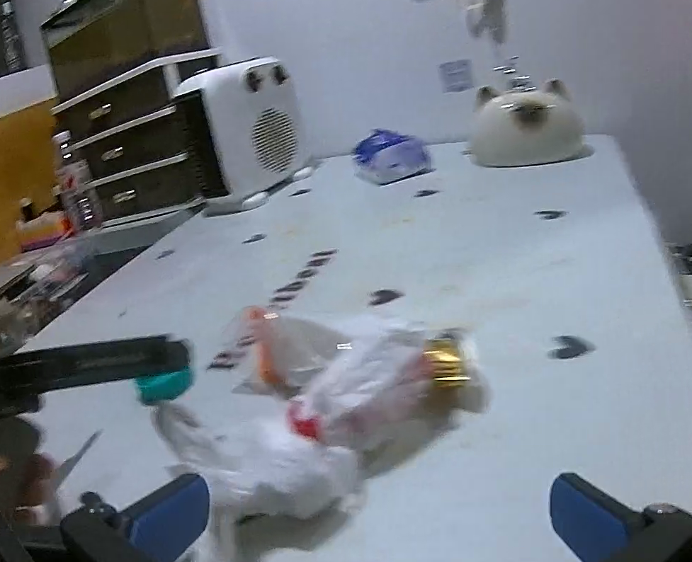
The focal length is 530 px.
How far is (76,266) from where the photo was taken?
0.890 meters

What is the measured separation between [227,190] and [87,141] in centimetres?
40.0

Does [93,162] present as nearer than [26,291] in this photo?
No

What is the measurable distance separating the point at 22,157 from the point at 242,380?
1.124 metres

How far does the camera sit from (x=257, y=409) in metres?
0.341

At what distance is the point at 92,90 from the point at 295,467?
949mm

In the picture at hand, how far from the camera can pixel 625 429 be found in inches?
9.50

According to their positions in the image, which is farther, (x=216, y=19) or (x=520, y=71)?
(x=216, y=19)

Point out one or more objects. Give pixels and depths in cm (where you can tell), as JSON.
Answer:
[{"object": "crumpled white plastic bag", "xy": [287, 464], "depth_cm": 23.1}, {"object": "cap", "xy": [159, 388]}, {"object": "gold wrapper", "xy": [446, 359], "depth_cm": 30.0}, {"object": "clear wrapper", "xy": [295, 344]}]

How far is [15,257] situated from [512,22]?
1.140m

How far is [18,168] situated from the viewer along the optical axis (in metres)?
1.117

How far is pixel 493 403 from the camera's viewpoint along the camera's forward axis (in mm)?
289

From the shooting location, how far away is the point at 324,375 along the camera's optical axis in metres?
0.272

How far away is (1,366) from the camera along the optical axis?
198 mm

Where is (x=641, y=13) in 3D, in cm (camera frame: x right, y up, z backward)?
(48.1, 47.4, -70.8)

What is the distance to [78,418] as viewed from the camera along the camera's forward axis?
383mm

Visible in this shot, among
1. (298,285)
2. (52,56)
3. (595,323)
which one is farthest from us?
(52,56)

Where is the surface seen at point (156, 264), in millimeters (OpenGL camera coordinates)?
(-262, 28, -700)
